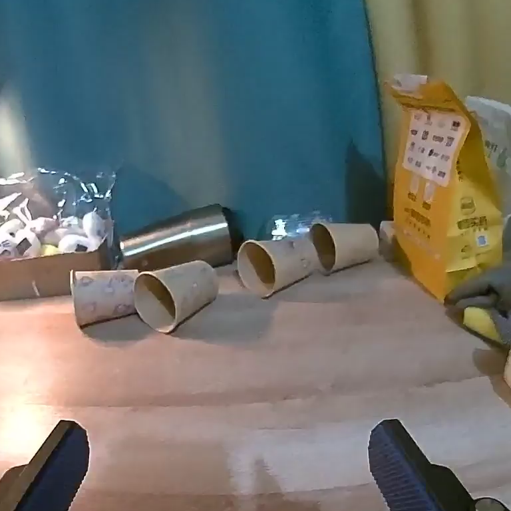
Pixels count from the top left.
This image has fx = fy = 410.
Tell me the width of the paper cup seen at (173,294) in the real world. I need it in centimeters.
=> 6.0
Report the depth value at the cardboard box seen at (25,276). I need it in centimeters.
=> 55.2
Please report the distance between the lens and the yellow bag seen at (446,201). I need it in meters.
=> 0.374
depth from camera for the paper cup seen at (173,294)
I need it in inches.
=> 17.0
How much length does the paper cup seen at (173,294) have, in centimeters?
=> 9.9
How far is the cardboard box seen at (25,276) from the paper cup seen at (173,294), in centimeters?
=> 27.2
